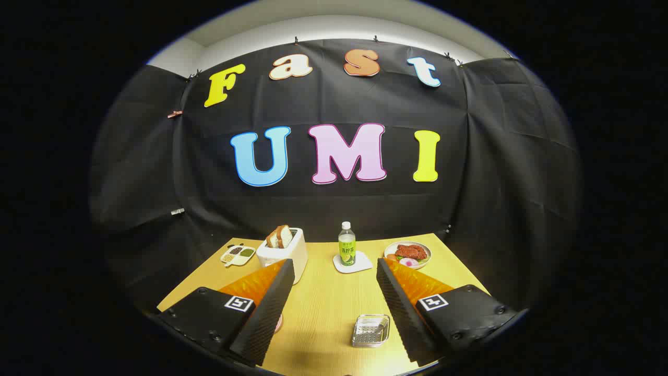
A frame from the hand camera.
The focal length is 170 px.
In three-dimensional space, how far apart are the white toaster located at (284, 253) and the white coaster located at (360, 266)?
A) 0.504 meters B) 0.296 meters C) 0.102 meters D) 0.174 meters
B) 0.296 meters
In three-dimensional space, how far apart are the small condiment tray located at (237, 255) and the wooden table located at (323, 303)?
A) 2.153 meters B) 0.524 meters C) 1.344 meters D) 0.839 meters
B) 0.524 meters
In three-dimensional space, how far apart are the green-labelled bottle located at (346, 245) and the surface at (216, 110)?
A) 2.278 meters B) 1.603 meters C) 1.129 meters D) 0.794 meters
C) 1.129 meters
